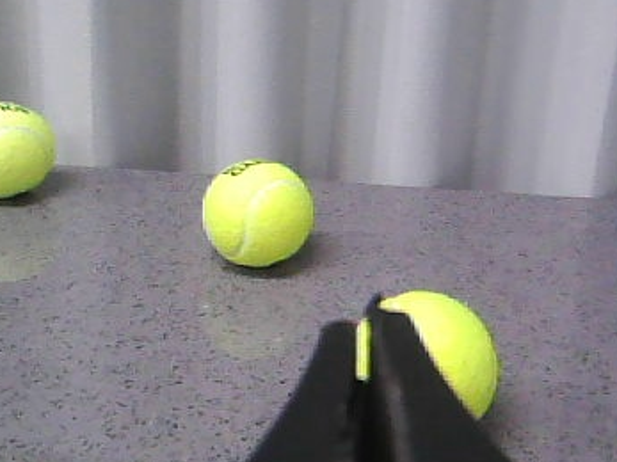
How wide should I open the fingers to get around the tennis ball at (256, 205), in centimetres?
6.7 centimetres
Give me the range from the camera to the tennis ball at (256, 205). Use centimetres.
51.5 centimetres
